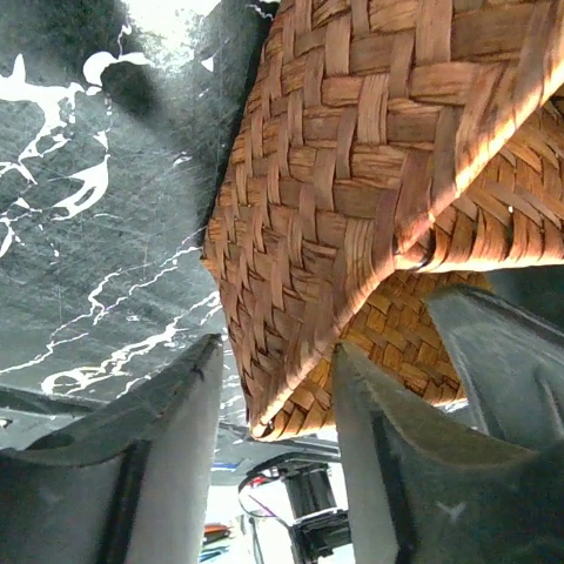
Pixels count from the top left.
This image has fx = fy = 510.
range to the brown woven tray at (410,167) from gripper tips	7.9 cm
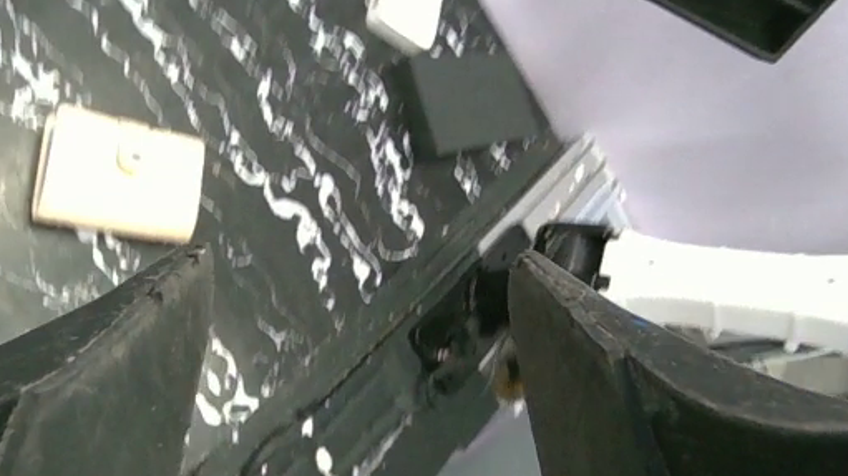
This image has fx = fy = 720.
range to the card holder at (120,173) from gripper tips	37.7 cm
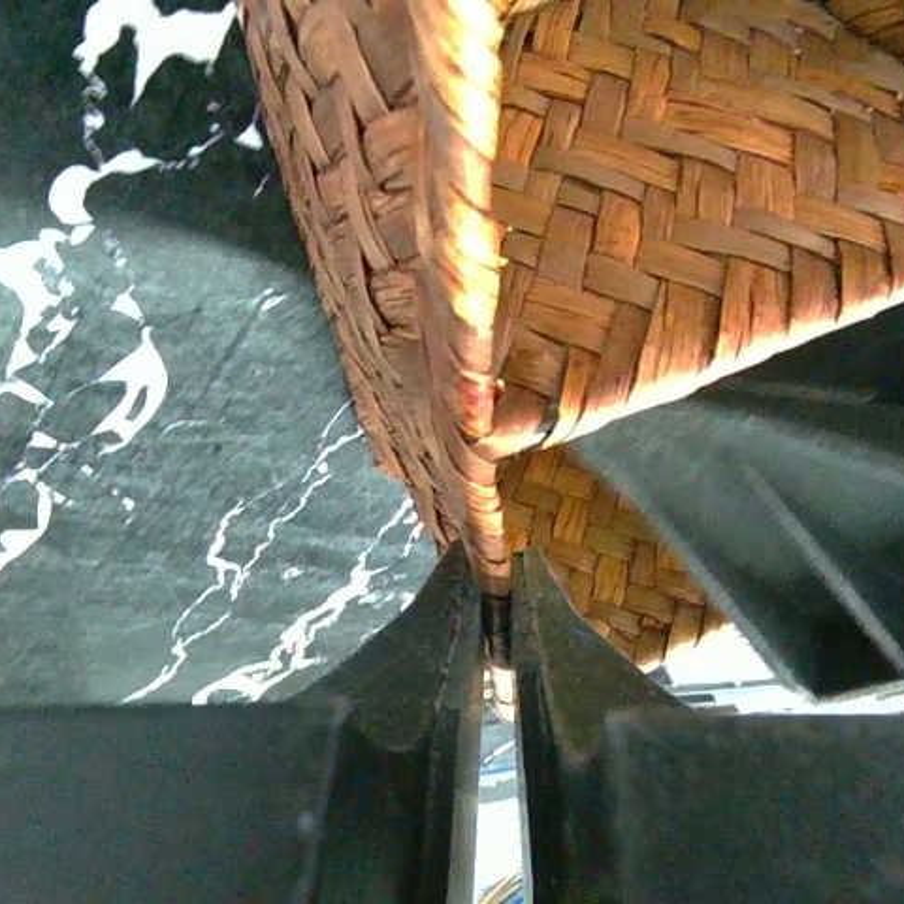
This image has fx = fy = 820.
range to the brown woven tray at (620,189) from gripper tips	6.8 cm
